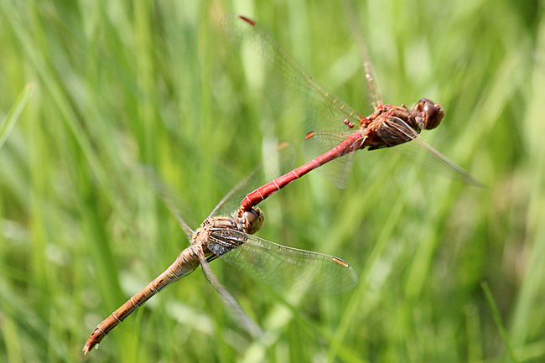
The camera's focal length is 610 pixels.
Is the mating dragonfly pair's width bigger than 20 millimeters? Return JSON.
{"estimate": true}
I need the actual distance from the tan dragonfly located at x=244, y=258 to the mating dragonfly pair located at x=251, y=216, not the on-screen one. Give it in mm. Roughly is fine. Return JSON.
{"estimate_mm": 7}
How long is the mating dragonfly pair please? Give it in mm. Roughly is fine. Return JSON.
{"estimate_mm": 67}
